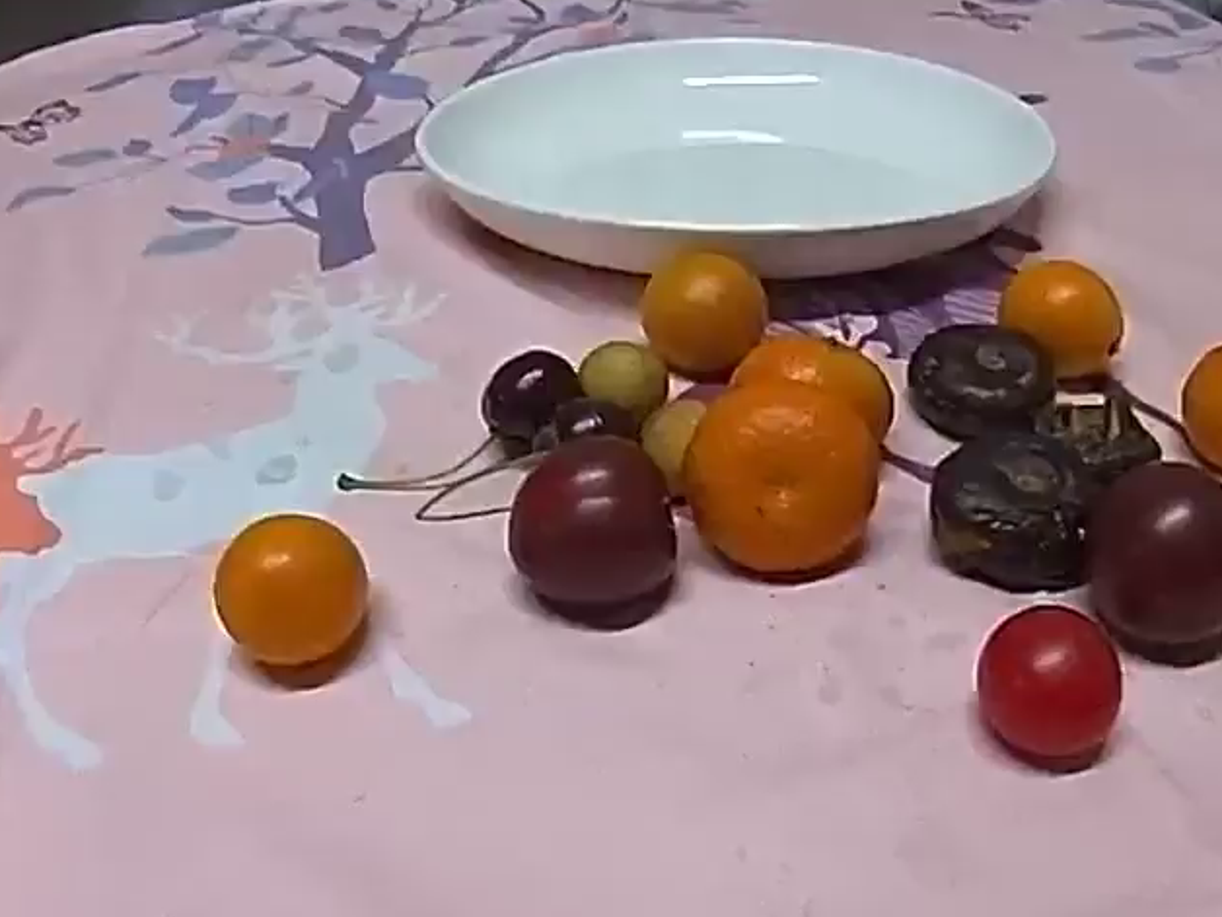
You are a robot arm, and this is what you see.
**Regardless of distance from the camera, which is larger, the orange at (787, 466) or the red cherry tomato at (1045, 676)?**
the orange

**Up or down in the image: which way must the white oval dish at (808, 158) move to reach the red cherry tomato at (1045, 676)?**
down

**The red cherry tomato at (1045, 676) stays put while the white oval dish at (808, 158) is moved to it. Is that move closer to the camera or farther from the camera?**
closer

